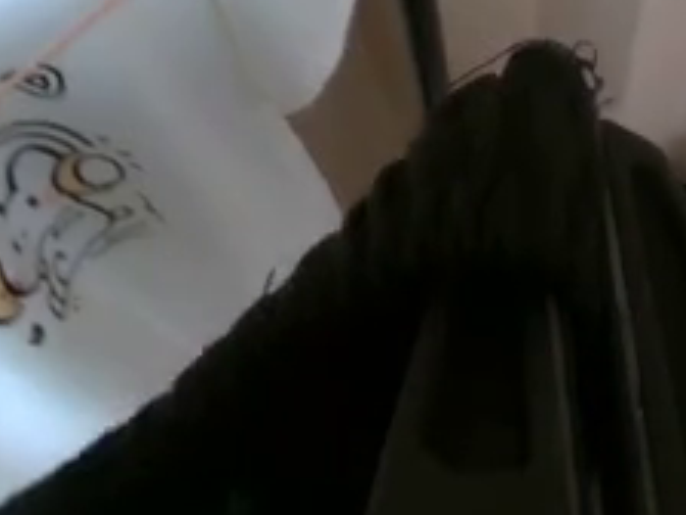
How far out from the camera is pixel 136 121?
0.703m

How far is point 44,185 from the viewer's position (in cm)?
73.9

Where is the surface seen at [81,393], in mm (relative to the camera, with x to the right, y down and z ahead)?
(-201, 107, 846)

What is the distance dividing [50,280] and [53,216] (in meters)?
0.048

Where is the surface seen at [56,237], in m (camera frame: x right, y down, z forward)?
(-0.208, -0.016, 0.793)

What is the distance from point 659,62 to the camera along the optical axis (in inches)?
44.69

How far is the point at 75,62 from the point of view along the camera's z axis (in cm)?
64.1

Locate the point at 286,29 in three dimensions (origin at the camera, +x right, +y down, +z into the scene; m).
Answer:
(-0.037, -0.163, 0.725)

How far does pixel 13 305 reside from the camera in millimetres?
733

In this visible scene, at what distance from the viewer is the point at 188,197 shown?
2.581 ft

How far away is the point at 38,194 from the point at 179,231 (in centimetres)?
12.1

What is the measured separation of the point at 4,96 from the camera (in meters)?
0.645

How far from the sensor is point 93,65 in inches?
25.57

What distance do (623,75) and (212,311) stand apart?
548mm

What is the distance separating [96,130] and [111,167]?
0.046 meters

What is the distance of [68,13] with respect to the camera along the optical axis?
61.5 cm
